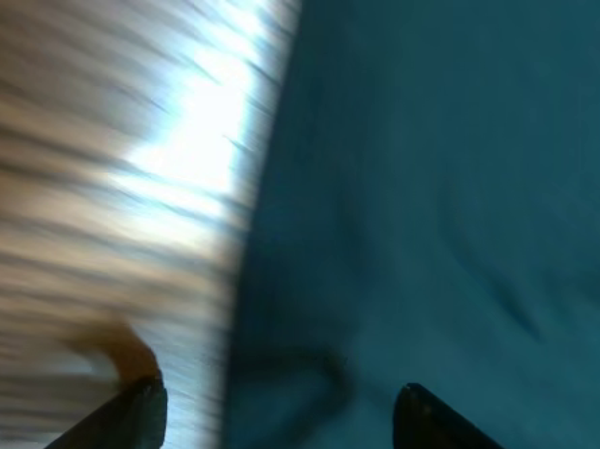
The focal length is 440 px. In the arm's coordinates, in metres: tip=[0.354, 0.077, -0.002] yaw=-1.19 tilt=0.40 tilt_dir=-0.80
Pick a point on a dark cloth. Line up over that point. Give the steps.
Dark cloth: pixel (479, 255)
Going straight down, the gripper lands at: (261, 371)
Error right in the image ≈ 0.066 m
Error up in the image ≈ 0.021 m
Image right, in the arm's axes = (cos(yaw), sin(yaw)) = (cos(-1.19), sin(-1.19)) = (0.372, -0.928)
Image up, in the arm's axes = (-sin(yaw), cos(yaw)) = (0.928, 0.372)
Move = error right × image right + error up × image up = 0.066 × (0.372, -0.928) + 0.021 × (0.928, 0.372) = (0.044, -0.053) m
Goal = tip + move = (0.354, 0.077) + (0.044, -0.053) = (0.398, 0.024) m
Length of the move = √(0.044² + (-0.053)²) = 0.069 m
Already lined up (within 0.02 m)? 0.069 ≥ 0.02, so no
